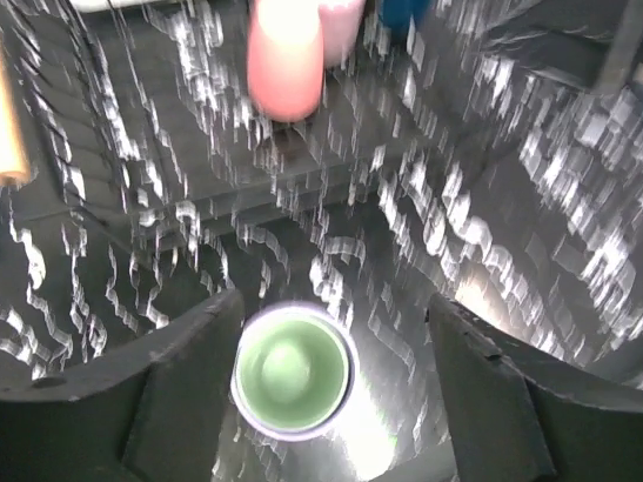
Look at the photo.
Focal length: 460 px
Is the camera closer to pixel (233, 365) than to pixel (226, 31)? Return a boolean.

True

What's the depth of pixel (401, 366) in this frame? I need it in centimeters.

44.5 centimetres

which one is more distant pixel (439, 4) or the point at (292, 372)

Pixel (439, 4)

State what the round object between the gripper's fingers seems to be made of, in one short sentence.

It seems to be made of smooth plastic.

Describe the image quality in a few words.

Blurry, with wavy streaked highlights

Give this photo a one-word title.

Shaken

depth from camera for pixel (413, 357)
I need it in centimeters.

44.9 centimetres

